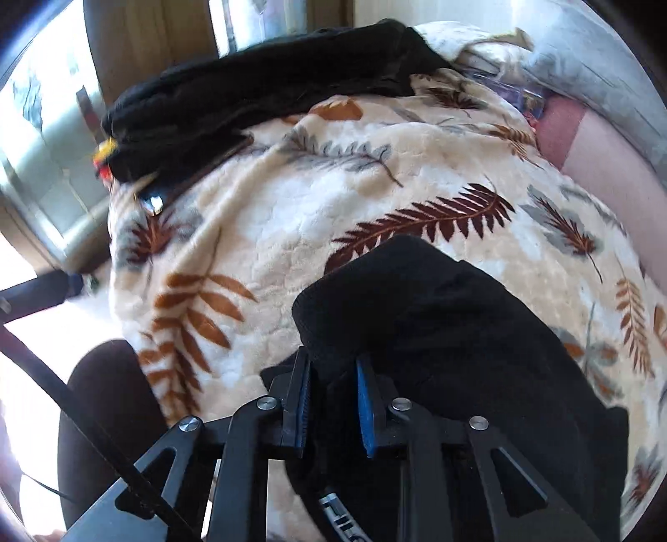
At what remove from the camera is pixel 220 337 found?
153 millimetres

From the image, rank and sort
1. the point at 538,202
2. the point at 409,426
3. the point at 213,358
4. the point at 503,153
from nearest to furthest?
the point at 409,426
the point at 213,358
the point at 538,202
the point at 503,153

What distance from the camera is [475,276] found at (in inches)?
5.08

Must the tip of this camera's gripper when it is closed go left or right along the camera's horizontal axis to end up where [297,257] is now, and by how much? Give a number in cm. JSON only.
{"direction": "left", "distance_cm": 2.3}

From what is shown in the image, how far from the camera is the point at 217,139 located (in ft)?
0.90

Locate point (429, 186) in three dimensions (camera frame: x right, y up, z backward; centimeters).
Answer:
(9.9, 9.9, -22.7)

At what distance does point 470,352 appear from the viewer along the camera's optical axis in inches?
4.66

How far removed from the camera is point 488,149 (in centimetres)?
27.6

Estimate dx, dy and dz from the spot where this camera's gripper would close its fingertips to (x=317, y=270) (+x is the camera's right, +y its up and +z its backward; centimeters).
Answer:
(-0.9, 4.7, -4.6)

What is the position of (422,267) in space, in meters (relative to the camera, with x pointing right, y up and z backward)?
(0.050, 0.011, -0.131)

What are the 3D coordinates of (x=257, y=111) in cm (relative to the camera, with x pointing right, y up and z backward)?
(-10.4, 25.5, -29.8)

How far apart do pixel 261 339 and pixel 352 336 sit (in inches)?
2.55

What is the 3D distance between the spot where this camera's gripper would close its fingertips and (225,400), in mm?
74

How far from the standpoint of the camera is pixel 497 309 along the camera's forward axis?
0.403 ft

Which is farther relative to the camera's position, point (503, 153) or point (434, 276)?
point (503, 153)

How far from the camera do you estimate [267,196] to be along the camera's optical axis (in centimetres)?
21.6

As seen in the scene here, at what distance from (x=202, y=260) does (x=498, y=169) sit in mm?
365

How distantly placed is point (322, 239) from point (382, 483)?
16.2 centimetres

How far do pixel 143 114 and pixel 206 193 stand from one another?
0.21 meters

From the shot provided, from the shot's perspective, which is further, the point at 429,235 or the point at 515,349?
the point at 429,235

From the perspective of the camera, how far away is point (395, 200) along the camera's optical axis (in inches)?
8.54

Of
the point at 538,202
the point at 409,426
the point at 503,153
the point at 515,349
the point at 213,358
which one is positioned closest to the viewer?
the point at 409,426

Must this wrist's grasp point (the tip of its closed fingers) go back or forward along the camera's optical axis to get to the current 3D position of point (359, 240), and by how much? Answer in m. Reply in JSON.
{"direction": "forward", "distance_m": 0.062}

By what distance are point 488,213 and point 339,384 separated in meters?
0.23

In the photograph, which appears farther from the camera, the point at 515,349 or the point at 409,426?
the point at 515,349

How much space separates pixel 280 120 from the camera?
31.7cm

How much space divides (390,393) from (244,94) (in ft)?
1.37
